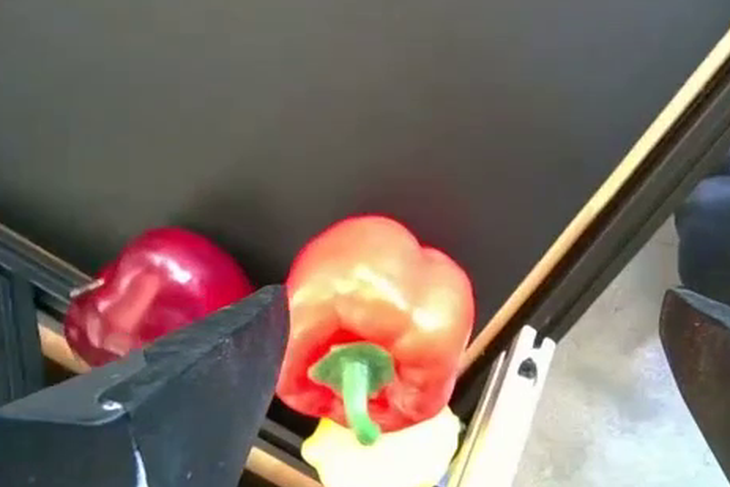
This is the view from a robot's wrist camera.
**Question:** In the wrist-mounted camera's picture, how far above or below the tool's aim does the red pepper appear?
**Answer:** 28mm down

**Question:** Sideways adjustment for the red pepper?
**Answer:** 22mm left

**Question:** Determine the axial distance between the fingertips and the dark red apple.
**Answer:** 69mm

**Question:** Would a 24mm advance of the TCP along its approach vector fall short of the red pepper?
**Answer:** yes

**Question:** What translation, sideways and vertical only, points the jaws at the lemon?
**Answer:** 25mm left / 107mm down

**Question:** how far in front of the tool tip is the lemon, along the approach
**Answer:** 65mm

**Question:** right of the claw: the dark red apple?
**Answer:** no

